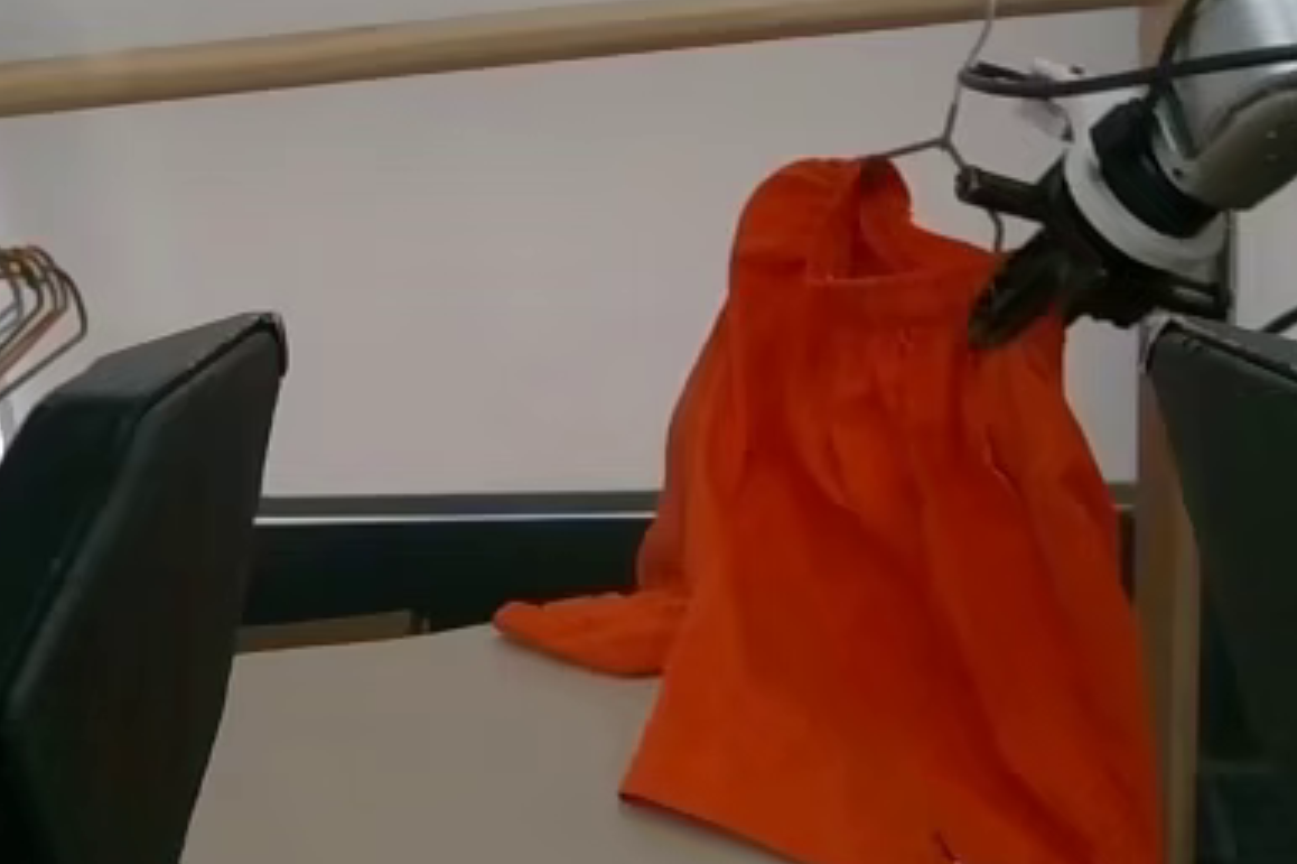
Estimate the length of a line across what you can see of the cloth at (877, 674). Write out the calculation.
True size ~ 22.6 cm
Opposite edges: (768, 848), (1060, 384)
Apparent size = sqrt((1060 - 768)**2 + (848 - 384)**2) = 548 px
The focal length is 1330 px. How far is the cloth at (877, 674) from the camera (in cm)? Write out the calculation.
Depth = focal length * true size / apparent size = 1330 * 22.6 / 548 = 54.9 cm
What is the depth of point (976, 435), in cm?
57.7
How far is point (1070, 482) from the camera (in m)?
0.554
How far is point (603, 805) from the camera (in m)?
0.548
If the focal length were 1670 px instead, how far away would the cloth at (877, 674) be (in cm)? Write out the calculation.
Depth = focal length * true size / apparent size = 1670 * 22.6 / 548 = 68.9 cm
